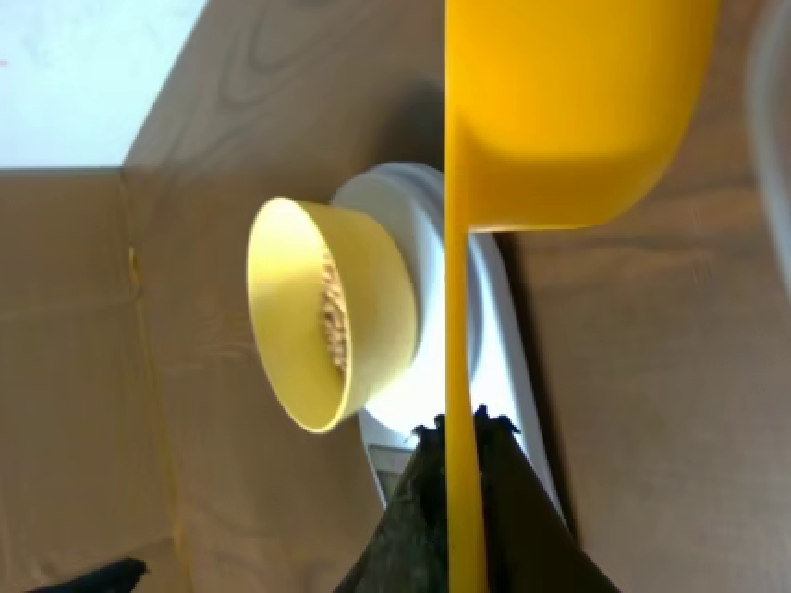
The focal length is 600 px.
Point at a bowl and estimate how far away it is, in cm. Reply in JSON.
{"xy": [326, 233], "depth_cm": 26.7}
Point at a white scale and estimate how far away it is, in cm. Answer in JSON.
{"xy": [394, 193], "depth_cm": 30.1}
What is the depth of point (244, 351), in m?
0.616
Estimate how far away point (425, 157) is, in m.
0.340
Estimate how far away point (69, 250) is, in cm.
92.9
